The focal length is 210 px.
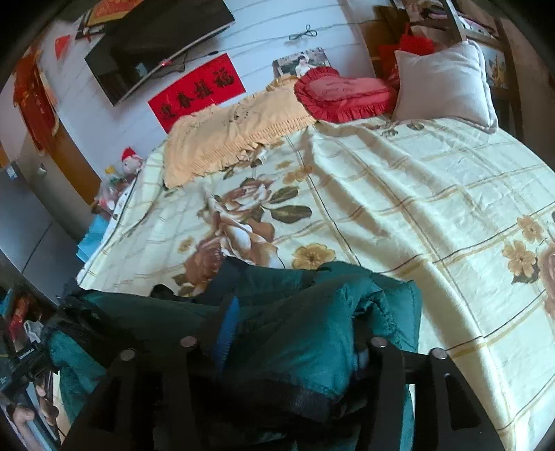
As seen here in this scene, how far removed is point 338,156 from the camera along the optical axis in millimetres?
359

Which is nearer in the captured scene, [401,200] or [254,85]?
[401,200]

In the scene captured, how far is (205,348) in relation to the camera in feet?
0.251

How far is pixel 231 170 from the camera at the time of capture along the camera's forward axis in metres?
0.678

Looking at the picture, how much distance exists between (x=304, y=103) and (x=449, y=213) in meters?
0.670

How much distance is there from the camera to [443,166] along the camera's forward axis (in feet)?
0.819

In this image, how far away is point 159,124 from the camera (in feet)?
2.874

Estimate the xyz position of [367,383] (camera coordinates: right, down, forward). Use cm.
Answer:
(3.4, 5.3, 6.6)

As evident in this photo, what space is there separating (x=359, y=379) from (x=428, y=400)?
0.030 m

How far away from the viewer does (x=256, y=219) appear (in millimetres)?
335

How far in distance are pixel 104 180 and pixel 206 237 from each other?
1027mm

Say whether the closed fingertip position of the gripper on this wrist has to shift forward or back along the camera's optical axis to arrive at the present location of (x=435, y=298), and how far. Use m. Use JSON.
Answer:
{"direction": "forward", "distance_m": 0.020}

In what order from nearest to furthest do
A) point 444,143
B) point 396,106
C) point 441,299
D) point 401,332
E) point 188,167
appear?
point 401,332 → point 441,299 → point 444,143 → point 396,106 → point 188,167

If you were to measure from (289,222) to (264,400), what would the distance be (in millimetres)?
253

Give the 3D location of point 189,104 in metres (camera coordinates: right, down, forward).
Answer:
(-0.451, -0.714, 0.829)

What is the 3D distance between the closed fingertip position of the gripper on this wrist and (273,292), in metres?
0.066

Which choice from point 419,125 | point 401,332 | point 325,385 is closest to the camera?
point 325,385

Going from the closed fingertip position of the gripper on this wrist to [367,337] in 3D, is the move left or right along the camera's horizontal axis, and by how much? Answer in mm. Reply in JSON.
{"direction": "right", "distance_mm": 39}

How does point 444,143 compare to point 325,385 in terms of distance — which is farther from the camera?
point 444,143

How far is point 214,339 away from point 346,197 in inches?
9.92

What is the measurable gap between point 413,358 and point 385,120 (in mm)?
704

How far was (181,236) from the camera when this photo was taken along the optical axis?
1.327ft

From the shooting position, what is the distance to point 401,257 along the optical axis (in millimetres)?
184

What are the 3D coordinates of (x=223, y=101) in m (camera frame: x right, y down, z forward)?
(-0.273, -0.711, 0.844)

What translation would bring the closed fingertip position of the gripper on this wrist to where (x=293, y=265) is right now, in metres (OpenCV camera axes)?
(0.015, -0.015, 0.116)

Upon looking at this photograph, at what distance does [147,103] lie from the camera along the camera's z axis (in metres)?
0.776

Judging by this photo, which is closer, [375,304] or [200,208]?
[375,304]
